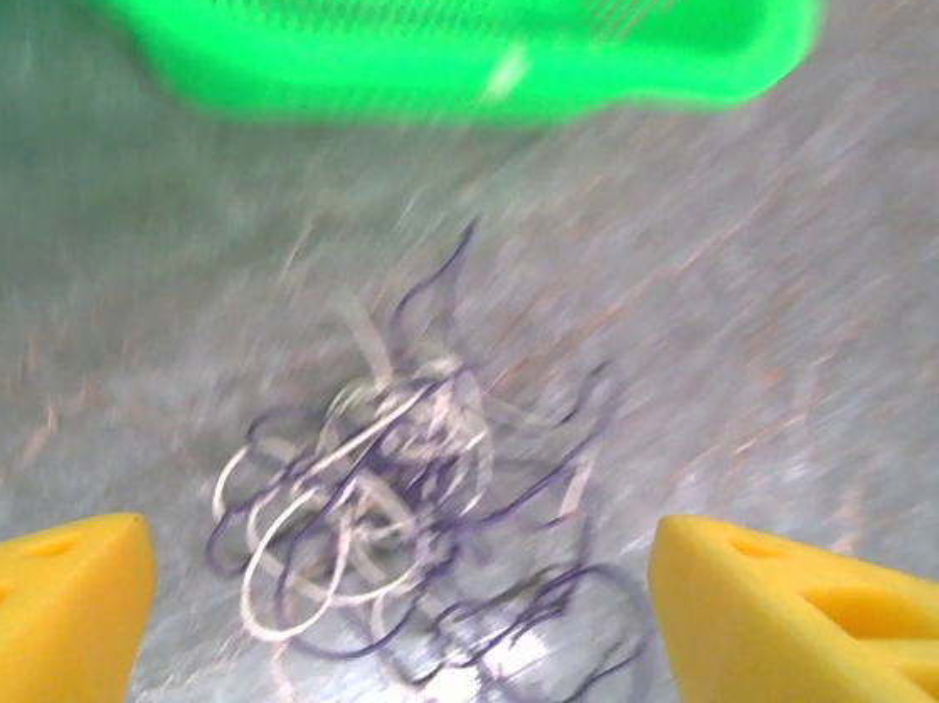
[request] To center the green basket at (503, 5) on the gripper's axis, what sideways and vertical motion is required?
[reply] 4.6 centimeters to the right, then 6.2 centimeters up
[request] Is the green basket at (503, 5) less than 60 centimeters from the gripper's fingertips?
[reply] yes
